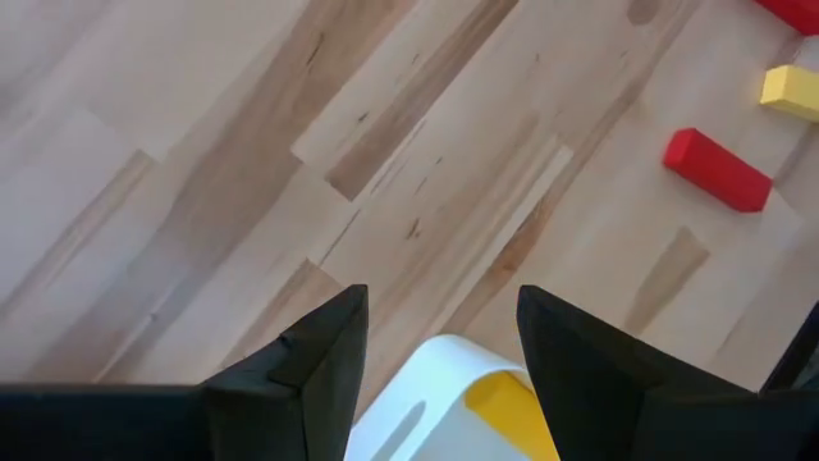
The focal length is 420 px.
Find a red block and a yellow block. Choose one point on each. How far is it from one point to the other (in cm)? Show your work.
Red block: pixel (700, 160), depth: about 26.8 cm
Yellow block: pixel (791, 82), depth: about 28.3 cm
Difference across the image: about 9.2 cm
Depth difference = 28.3 - 26.8 = 1.5 cm
Distance = sqrt(difference across the image^2 + depth difference^2) = sqrt(9.2^2 + 1.5^2) = 9.3 cm
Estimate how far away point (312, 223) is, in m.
0.23
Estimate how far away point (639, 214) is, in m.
0.28
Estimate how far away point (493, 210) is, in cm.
25.4
